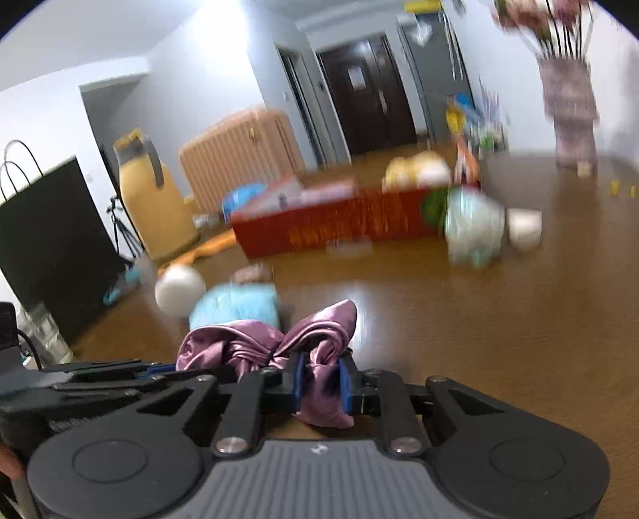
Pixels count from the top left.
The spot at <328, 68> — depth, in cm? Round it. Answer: 384 cm
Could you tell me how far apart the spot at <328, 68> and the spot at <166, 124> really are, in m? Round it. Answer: 2.72 m
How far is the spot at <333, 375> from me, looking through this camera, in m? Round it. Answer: 0.13 m
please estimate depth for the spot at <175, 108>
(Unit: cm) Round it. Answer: 271 cm
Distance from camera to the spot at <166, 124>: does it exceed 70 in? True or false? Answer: True
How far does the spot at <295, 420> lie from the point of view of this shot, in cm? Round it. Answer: 18 cm
